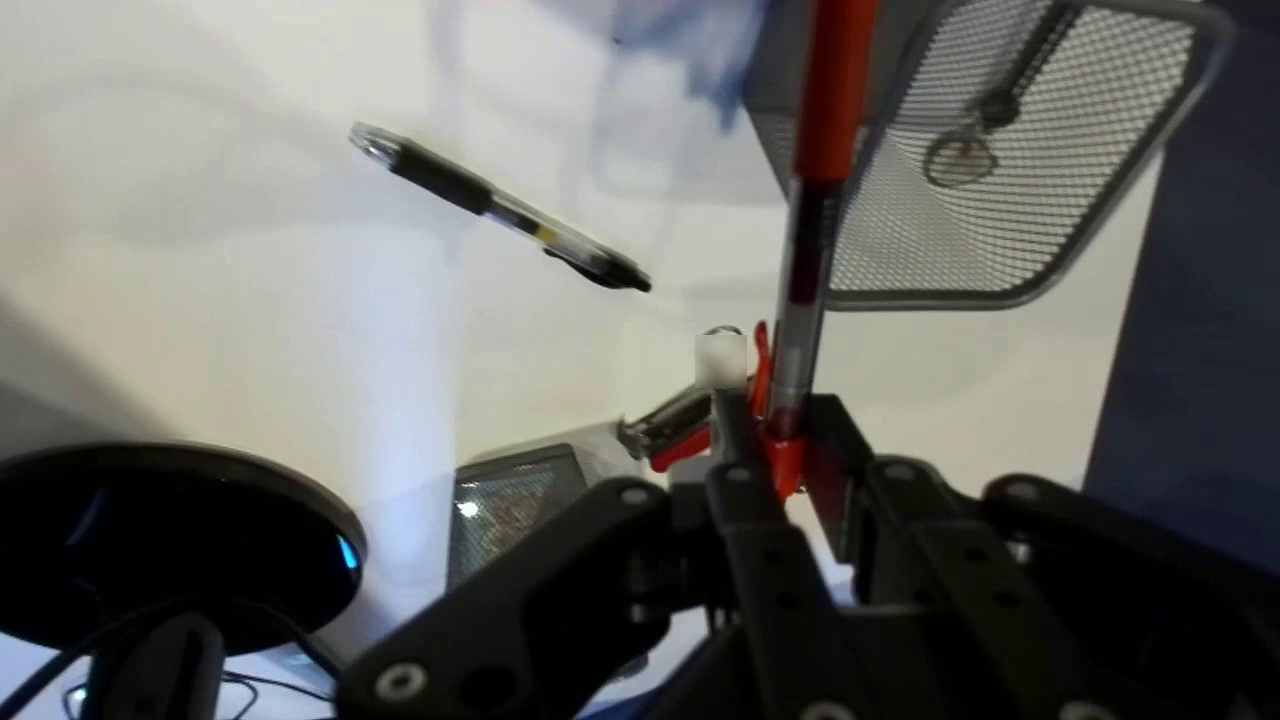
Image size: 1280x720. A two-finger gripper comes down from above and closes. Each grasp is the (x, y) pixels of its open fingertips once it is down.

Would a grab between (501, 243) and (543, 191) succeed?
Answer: Yes

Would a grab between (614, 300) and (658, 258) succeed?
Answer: No

